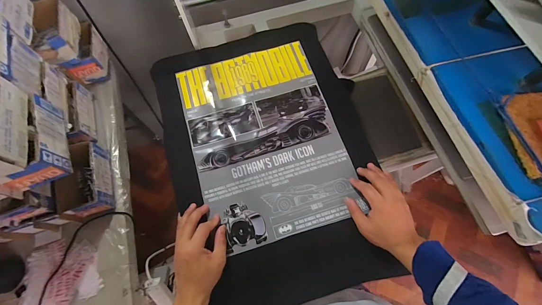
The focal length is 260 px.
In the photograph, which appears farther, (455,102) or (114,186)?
(114,186)

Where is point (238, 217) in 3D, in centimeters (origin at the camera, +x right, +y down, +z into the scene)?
(-6.2, 12.4, 50.2)

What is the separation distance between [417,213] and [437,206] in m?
0.106

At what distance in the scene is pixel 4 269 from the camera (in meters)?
0.675

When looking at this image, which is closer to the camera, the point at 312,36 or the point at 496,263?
the point at 312,36

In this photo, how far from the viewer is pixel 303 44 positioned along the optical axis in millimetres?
642

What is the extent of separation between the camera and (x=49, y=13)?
71.3 cm

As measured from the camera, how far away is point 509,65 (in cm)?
44.2

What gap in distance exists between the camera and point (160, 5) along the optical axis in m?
0.769

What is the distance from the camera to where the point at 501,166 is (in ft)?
1.309

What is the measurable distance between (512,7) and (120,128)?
89.6 centimetres

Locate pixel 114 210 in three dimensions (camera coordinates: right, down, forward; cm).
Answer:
(-38.8, 14.5, 65.2)

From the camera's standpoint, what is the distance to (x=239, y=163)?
0.538 metres

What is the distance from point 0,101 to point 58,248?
1.260 feet

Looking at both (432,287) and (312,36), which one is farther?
(312,36)

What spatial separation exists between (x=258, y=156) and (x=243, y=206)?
10.5 centimetres

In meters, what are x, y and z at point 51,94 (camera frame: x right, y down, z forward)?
(-0.513, -0.137, 0.616)

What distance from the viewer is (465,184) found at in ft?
1.739

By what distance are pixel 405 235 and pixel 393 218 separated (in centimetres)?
3.1

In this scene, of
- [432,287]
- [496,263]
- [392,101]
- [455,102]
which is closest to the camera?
[432,287]

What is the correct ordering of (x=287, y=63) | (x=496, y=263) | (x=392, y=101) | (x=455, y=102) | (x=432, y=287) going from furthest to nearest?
(x=496, y=263) > (x=392, y=101) > (x=287, y=63) > (x=455, y=102) > (x=432, y=287)

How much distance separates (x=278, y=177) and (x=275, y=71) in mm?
258

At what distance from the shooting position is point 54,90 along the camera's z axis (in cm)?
62.9
